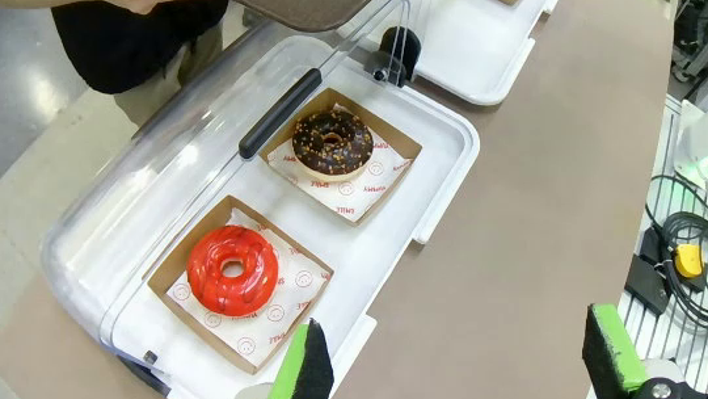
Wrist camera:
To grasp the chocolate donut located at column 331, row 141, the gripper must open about 9.1cm.
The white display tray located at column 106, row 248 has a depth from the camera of 29.9cm.
